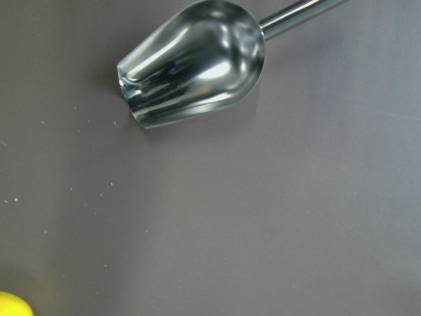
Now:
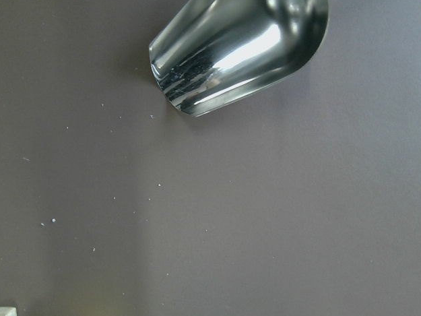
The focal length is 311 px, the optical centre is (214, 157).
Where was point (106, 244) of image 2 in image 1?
[57, 229]
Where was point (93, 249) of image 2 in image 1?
[45, 231]
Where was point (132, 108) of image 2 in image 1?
[99, 113]
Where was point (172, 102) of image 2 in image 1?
[133, 114]
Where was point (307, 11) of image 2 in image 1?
[253, 55]
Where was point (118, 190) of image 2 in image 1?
[75, 182]
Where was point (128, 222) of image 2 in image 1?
[79, 213]
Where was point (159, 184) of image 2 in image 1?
[111, 183]
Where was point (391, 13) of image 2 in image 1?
[336, 65]
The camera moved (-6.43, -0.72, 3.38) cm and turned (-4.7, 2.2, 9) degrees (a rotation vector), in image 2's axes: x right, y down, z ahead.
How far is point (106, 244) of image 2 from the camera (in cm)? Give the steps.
Match in image 1: (57, 229)
Lens distortion: small
Without the rotation = (57, 229) rotated by (4.7, -2.2, -9) degrees = (56, 228)
Disparity in x = 56 - 106 = -50 px
Pixels from centre = 56 - 214 = -158 px
Depth = (focal length · move right - pixels from centre · move ahead) / disparity = (311 · (-6.43) - (-158) · 3.38) / (-50) = (-1999.73 - (-534.04)) / (-50) = -1465.69 / (-50) = 29.3 cm
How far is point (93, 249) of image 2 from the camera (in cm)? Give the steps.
Match in image 1: (45, 231)
Lens distortion: small
Without the rotation = (45, 231) rotated by (4.7, -2.2, -9) degrees = (45, 232)
Disparity in x = 45 - 93 = -48 px
Pixels from centre = 45 - 214 = -169 px
Depth = (focal length · move right - pixels from centre · move ahead) / disparity = (311 · (-6.43) - (-169) · 3.38) / (-48) = (-1999.73 - (-571.22)) / (-48) = -1428.51 / (-48) = 29.8 cm
